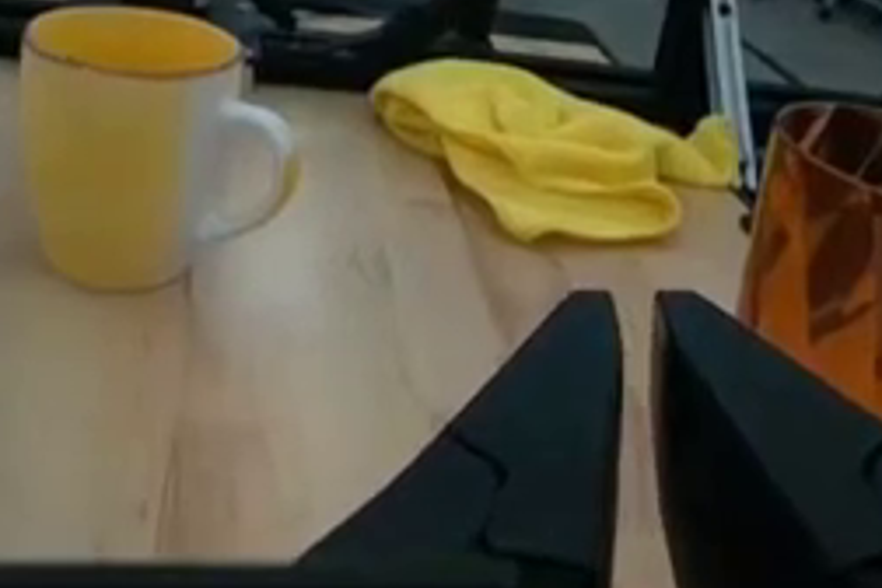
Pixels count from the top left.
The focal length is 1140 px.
**Let me know whether the mug @ <134, 75> exceeds 5.5 inches in width. Yes or no?**
No

**I need the actual distance from the mug @ <134, 75> to the pale handle @ <243, 117>, not the on-screen one. Round it.**
~2 inches

**Tell me how far into the scene the pale handle @ <243, 117> sits, measured from the camera. Round it.**
~18 inches

